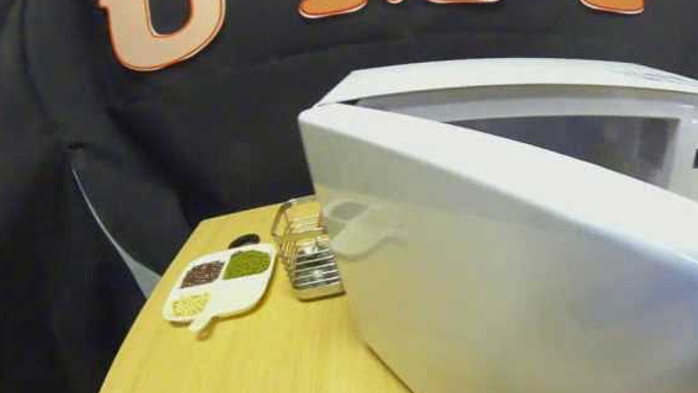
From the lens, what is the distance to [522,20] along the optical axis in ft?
2.006

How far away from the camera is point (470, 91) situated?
246 millimetres

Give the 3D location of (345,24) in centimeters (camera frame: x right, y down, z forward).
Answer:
(-2.6, -35.1, 64.7)

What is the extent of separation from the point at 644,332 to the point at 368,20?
0.694 metres

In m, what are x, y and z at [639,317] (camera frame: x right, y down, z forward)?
(0.072, 0.032, 0.074)

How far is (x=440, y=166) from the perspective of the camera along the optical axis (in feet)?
0.455

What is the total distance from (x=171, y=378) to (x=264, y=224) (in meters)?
0.372

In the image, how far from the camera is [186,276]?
1.786 feet

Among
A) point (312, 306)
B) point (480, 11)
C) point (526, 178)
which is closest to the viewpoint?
point (526, 178)

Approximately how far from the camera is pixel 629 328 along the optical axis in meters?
0.078

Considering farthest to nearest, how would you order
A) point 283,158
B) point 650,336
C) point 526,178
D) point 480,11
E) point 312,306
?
point 283,158 → point 480,11 → point 312,306 → point 526,178 → point 650,336

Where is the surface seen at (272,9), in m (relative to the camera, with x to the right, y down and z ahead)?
(-0.158, -0.389, 0.636)

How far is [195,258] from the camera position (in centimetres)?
63.6

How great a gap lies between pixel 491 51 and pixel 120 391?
2.654 feet

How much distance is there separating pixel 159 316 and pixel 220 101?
1.515 feet

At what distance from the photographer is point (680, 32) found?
0.540 metres

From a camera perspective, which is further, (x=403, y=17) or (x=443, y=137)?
(x=403, y=17)

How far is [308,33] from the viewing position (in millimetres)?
660

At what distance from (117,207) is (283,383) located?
29.98 inches

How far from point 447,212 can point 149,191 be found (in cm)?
93.5

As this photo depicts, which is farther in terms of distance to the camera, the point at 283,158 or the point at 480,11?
the point at 283,158

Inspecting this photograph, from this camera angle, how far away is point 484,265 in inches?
5.20

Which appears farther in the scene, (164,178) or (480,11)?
(164,178)
